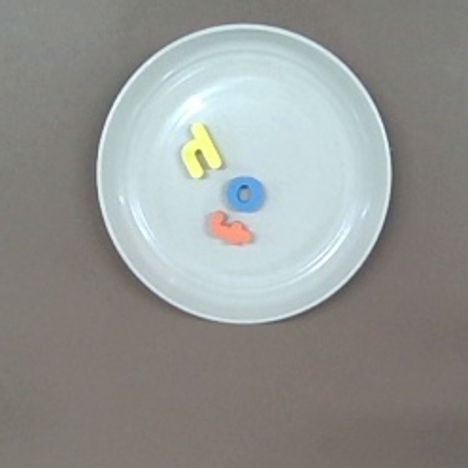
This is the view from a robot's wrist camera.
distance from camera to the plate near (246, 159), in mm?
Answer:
about 507 mm
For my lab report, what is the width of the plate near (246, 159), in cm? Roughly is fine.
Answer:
about 20 cm
